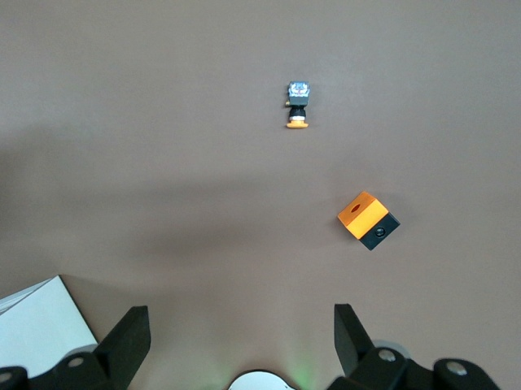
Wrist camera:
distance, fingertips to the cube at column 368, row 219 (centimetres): 42.4
